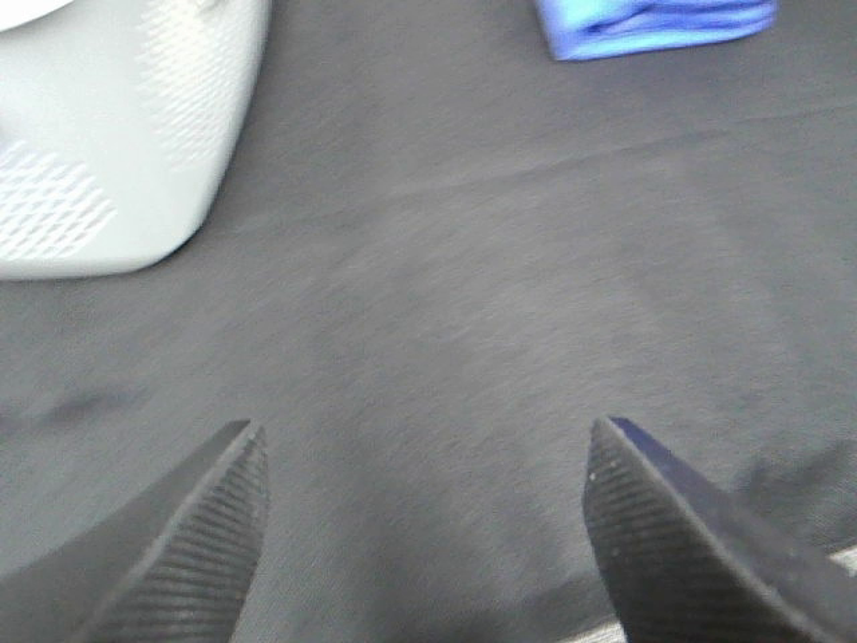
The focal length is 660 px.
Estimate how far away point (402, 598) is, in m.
0.323
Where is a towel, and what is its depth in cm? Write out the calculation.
Location: (656, 27)
Opposite edges: (542, 30), (762, 30)
Apparent size = 762 − 542 = 220 px
True size ≈ 17.4 cm
Distance from the camera = focal length × true size / apparent size = 660 × 17.4 / 220 = 52.2 cm
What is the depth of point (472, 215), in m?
0.447
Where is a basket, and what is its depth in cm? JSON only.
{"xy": [122, 134], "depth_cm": 33.3}
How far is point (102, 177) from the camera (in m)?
0.343
